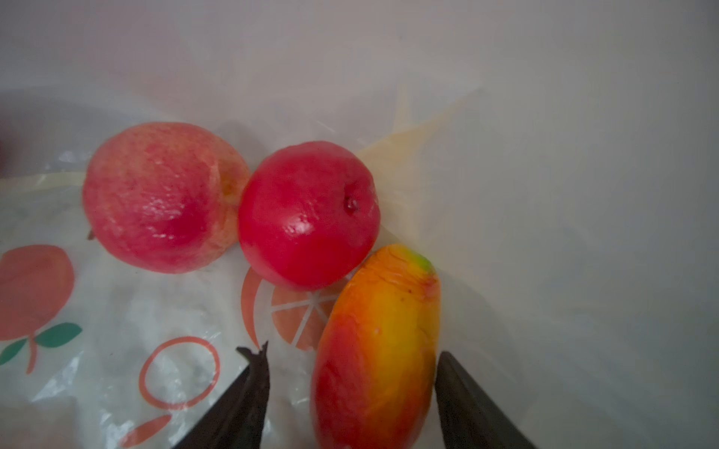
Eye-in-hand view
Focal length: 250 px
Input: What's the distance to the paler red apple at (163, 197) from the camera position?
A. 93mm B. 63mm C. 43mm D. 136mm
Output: A
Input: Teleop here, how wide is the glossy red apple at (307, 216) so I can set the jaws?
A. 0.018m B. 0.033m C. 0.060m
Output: C
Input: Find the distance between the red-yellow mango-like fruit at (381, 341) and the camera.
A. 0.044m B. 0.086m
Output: B
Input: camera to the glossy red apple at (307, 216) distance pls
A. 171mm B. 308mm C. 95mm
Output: C
